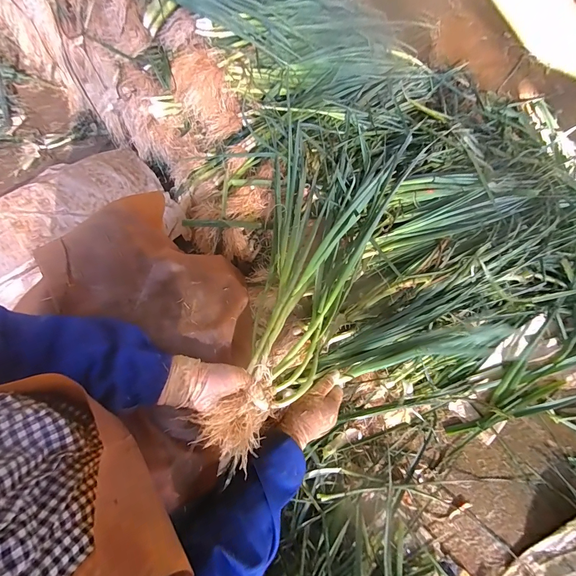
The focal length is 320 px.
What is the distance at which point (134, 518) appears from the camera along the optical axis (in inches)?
11.32

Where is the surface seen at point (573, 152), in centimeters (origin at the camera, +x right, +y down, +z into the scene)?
(90.5, -43.0, 100.8)

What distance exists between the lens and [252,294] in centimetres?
68.8

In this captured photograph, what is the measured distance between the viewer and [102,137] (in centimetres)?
109.1

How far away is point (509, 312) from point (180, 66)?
102.2cm

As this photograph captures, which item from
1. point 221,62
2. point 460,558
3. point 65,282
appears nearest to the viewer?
point 65,282

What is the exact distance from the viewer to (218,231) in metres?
0.718

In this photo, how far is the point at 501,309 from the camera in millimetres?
798

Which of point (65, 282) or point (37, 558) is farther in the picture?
point (65, 282)

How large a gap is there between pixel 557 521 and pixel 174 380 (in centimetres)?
85.7

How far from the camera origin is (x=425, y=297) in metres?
0.707

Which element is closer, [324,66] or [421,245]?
[421,245]

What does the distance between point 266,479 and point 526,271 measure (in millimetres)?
775

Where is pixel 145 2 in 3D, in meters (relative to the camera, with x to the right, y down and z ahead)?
(-0.336, -0.674, 0.751)

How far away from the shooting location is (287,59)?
839mm

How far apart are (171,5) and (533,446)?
1345 mm

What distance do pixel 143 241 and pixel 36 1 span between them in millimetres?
788

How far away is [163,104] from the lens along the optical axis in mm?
806

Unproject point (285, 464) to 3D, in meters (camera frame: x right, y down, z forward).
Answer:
(-0.004, 0.241, 0.434)

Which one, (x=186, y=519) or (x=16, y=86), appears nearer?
(x=186, y=519)

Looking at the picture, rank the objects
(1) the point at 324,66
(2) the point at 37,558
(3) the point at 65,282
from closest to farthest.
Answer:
(2) the point at 37,558 → (3) the point at 65,282 → (1) the point at 324,66

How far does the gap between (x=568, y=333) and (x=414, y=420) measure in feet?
1.498

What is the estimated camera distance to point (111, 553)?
0.243 m
